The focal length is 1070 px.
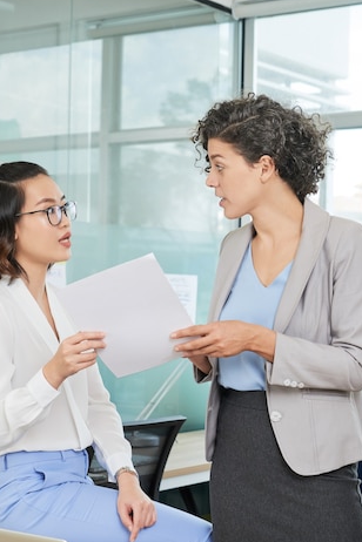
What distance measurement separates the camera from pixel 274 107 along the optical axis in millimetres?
2412

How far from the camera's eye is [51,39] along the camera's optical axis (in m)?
4.78

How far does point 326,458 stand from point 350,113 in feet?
12.6

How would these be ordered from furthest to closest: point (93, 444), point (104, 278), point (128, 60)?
1. point (128, 60)
2. point (93, 444)
3. point (104, 278)

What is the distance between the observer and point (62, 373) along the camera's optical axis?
220cm

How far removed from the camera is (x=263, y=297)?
2.39m

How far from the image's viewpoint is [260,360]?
236 centimetres

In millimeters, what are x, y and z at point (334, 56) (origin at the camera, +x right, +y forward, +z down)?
(849, 5936, -1188)

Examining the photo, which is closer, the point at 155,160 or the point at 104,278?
the point at 104,278

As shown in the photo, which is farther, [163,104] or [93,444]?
[163,104]

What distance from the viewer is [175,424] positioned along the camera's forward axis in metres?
3.92

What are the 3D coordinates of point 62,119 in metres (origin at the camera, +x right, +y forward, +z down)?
(-0.54, 4.88, -0.70)

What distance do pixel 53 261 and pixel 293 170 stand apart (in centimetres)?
62

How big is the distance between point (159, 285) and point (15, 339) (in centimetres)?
40

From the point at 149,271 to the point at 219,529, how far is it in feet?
2.05

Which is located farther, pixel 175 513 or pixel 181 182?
pixel 181 182

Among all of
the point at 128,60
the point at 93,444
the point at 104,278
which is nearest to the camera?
the point at 104,278

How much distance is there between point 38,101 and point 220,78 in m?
1.66

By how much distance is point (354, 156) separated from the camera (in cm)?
586

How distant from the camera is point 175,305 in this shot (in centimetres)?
221

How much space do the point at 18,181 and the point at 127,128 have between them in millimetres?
2783

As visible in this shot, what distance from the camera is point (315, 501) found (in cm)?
227

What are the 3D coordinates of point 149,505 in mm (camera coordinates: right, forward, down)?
(-68, 2314, 509)
